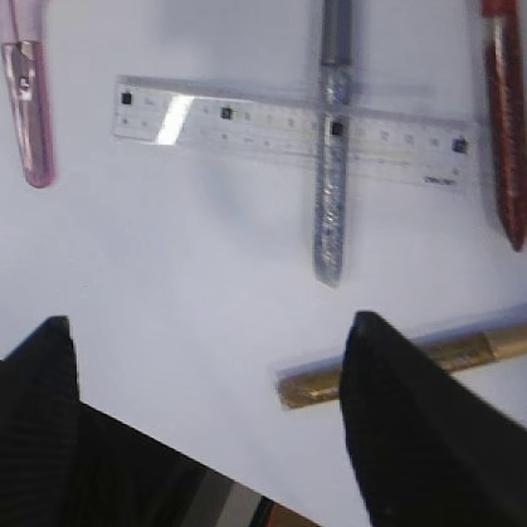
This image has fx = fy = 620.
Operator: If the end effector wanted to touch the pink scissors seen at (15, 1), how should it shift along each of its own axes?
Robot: 8.7 cm left, 3.7 cm up, 21.2 cm forward
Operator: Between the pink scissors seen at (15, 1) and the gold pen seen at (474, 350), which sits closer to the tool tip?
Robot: the gold pen
